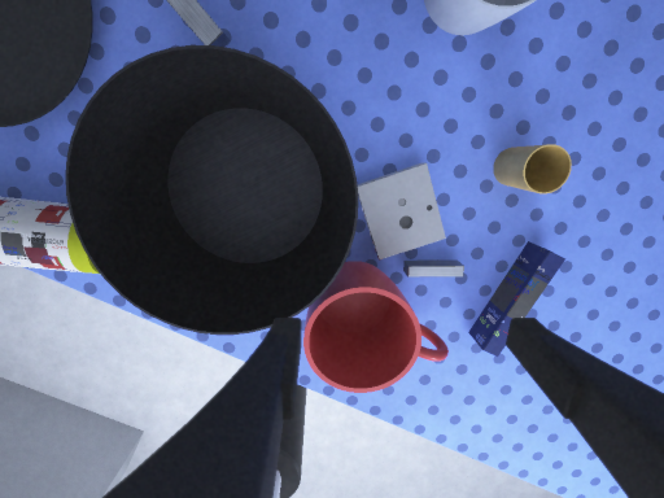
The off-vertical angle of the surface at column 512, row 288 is 0°.
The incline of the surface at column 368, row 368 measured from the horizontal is 88°.
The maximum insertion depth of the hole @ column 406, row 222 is 1 centimetre.
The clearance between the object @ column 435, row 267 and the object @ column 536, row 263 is 5 centimetres.
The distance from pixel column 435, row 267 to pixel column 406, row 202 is 7 centimetres.
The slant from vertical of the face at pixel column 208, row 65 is 11°.
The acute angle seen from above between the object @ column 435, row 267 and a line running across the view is 0°.
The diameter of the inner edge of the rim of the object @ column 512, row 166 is 4 centimetres.
